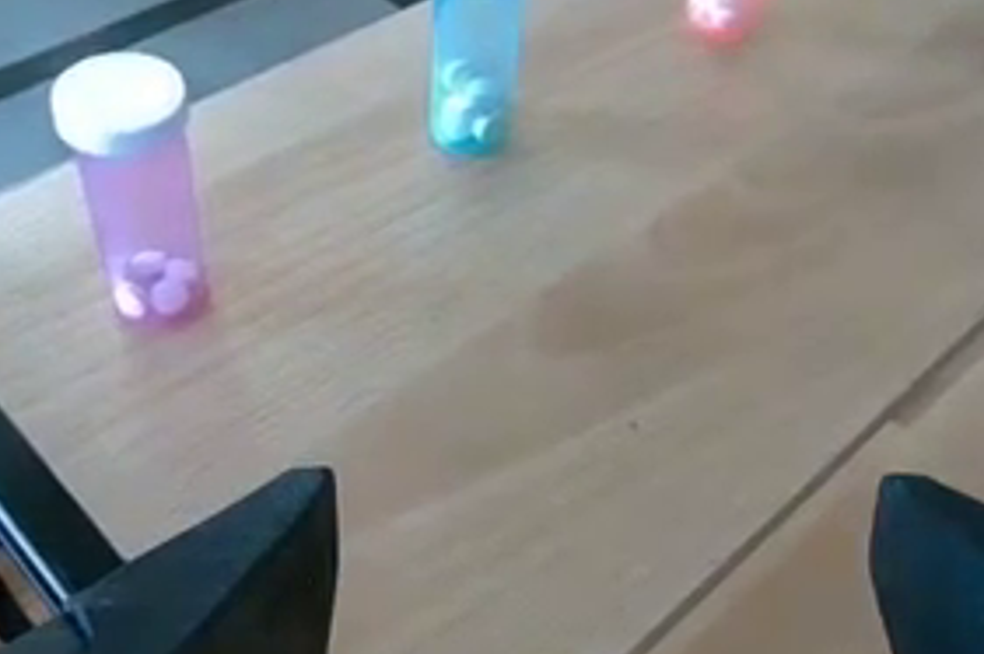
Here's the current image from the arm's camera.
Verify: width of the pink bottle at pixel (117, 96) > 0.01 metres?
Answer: yes
